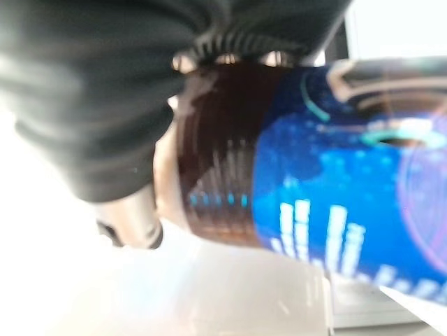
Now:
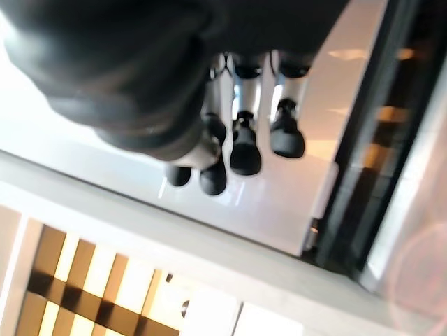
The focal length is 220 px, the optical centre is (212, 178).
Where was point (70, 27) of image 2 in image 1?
on the gripper
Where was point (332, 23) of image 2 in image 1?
on the gripper
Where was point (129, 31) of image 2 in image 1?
on the gripper
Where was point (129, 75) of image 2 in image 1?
on the gripper
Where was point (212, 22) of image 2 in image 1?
on the gripper
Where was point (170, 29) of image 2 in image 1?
on the gripper
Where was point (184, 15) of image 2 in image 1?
on the gripper
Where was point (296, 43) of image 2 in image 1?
on the gripper
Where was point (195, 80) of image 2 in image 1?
on the gripper
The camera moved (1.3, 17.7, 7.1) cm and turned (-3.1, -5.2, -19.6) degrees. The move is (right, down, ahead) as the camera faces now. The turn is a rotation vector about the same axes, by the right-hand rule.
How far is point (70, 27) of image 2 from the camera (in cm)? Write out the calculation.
Match in image 1: it moves with the camera, so can't triangulate
Estimated depth ≈ 3.8 cm
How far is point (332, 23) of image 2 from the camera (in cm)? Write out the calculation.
Match in image 1: it moves with the camera, so can't triangulate
Estimated depth ≈ 6.4 cm
